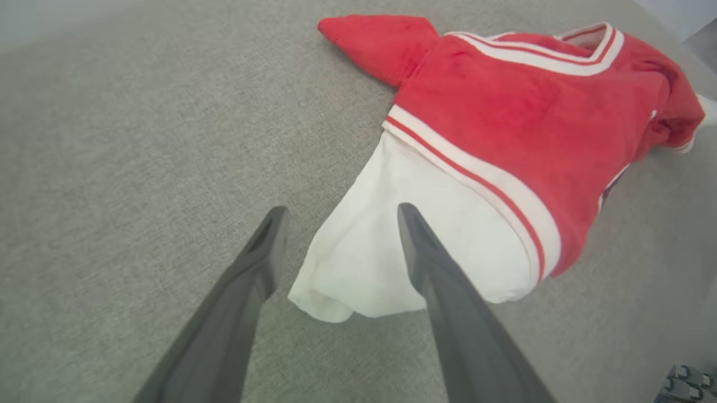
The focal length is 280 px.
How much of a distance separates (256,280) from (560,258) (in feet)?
0.440

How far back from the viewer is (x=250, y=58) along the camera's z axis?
0.203 metres

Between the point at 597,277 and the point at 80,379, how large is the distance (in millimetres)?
293

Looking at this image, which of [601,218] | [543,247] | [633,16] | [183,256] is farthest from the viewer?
[633,16]

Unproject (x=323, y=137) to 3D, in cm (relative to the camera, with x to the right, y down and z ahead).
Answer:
(-2.1, -3.6, 17.9)

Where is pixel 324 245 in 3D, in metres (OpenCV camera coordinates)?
(-0.016, 0.027, 0.140)

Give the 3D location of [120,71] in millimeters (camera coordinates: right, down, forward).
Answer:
(-169, -88, 189)

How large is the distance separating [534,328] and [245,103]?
0.228m

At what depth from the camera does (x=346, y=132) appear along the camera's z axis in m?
0.183

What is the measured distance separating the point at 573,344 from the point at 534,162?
117 millimetres

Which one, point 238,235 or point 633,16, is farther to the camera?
point 633,16

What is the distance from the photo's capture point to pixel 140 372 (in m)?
0.121

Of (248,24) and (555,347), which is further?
(248,24)

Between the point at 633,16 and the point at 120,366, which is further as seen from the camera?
the point at 633,16

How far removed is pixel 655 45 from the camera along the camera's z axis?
0.299 meters

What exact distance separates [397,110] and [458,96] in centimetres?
3.7

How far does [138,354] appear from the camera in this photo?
4.86 inches

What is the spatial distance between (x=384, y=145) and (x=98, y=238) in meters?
0.167

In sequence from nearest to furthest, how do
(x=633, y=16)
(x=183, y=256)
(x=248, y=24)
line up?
(x=183, y=256)
(x=248, y=24)
(x=633, y=16)

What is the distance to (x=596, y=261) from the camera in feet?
0.585

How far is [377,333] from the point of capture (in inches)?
5.57

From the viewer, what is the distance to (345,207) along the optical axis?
0.505ft

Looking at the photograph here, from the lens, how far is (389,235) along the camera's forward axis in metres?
0.136
